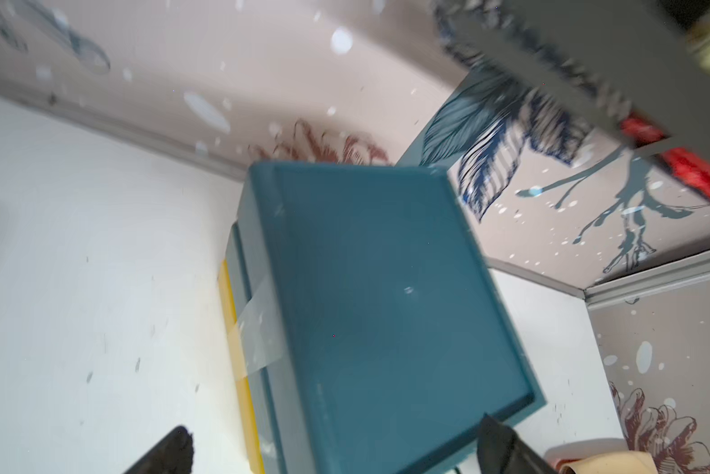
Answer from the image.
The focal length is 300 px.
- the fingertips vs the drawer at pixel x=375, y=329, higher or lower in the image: lower
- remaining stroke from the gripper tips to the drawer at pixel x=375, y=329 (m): 0.092
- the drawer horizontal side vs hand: right
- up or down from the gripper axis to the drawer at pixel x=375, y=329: down
